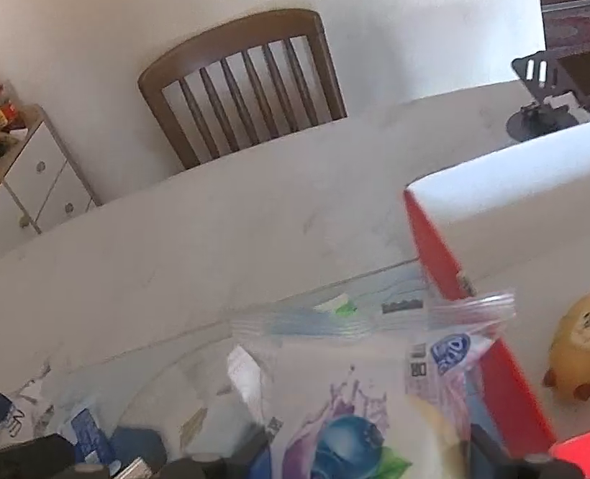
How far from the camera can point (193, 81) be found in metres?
1.284

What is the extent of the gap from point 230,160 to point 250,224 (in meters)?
0.158

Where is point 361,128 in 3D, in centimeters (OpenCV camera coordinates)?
(8.0, -14.0, 66.1)

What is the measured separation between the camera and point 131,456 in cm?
40.4

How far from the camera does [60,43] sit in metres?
1.197

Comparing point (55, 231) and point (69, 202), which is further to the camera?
point (69, 202)

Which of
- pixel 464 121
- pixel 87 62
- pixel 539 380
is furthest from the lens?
pixel 87 62

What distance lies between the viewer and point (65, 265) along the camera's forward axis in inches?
26.65

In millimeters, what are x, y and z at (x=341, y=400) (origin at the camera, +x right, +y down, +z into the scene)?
(10, 37, 121)

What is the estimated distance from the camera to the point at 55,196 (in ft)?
4.104

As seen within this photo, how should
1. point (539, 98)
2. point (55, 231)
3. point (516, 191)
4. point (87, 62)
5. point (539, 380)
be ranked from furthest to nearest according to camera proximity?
point (87, 62) > point (55, 231) > point (539, 98) > point (516, 191) > point (539, 380)

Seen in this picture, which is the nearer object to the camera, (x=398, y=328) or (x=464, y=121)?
(x=398, y=328)

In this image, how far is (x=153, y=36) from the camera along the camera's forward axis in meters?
1.224

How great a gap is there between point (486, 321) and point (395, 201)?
1.330 feet

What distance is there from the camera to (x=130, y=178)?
57.27 inches

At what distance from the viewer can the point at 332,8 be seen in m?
1.216

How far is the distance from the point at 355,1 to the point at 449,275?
1083 millimetres

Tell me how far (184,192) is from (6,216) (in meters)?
0.585

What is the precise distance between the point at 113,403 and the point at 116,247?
24.8cm

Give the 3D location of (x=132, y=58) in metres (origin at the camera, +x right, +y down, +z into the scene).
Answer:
(-0.413, -0.456, 1.252)

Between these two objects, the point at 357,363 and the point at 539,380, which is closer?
the point at 357,363

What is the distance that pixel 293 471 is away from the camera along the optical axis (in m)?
0.117

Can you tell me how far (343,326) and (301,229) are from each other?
1.359 feet
